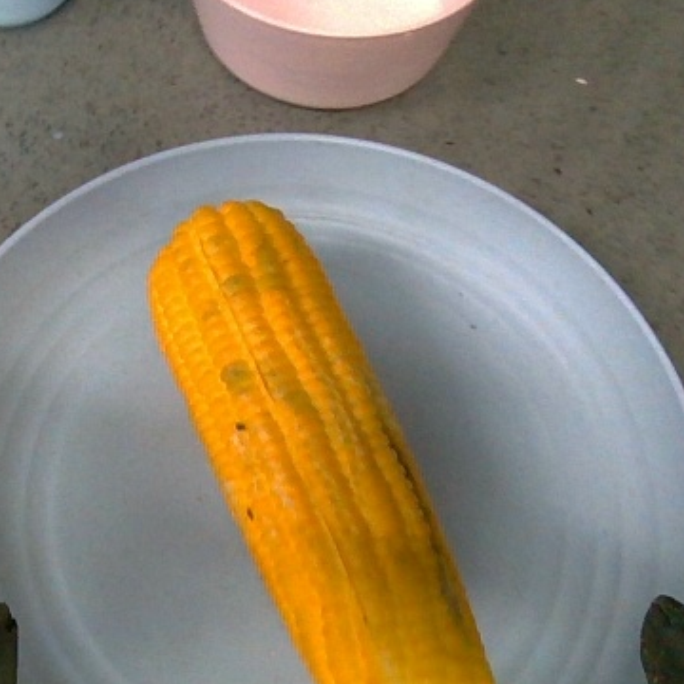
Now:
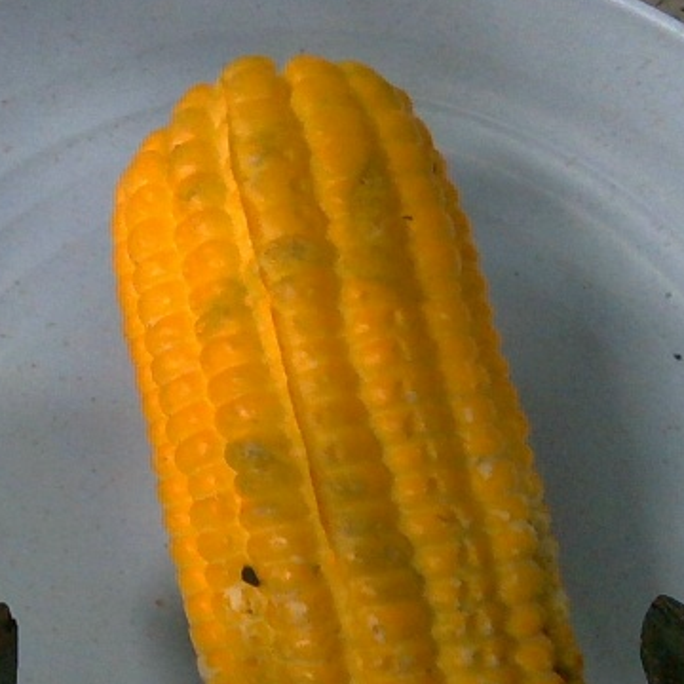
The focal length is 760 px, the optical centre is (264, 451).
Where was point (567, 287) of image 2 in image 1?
[402, 300]
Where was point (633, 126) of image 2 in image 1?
[416, 209]
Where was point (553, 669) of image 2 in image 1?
[389, 446]
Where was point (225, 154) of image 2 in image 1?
[198, 248]
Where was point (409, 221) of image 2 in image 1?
[287, 262]
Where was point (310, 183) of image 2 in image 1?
[238, 252]
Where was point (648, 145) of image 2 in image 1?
[427, 217]
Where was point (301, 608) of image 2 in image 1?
[264, 432]
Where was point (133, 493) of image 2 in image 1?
[174, 444]
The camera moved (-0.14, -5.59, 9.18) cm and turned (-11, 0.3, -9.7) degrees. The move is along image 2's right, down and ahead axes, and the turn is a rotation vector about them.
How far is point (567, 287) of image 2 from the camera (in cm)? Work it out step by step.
In image 1: (402, 300)
Lens distortion: small
Without the rotation = (402, 300) rotated by (11, -0.3, 9.7) degrees = (443, 169)
Disparity in x = 443 − 567 = -124 px
Pixels from centre = 443 − 264 = 179 px
Depth = (focal length × move right − pixels from centre × move ahead) ÷ disparity = (760 × (-0.14) − 179 × 9.18) ÷ (-124) = (-106.4 − 1643.22) ÷ (-124) = -1749.62 ÷ (-124) = 14.1 cm
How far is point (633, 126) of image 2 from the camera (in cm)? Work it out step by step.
In image 1: (416, 209)
Lens distortion: small
Without the rotation = (416, 209) rotated by (11, -0.3, 9.7) degrees = (479, 69)
Disparity in x = 479 − 633 = -154 px
Pixels from centre = 479 − 264 = 215 px
Depth = (focal length × move right − pixels from centre × move ahead) ÷ disparity = (760 × (-0.14) − 215 × 9.18) ÷ (-154) = (-106.4 − 1973.7) ÷ (-154) = -2080.1 ÷ (-154) = 13.5 cm
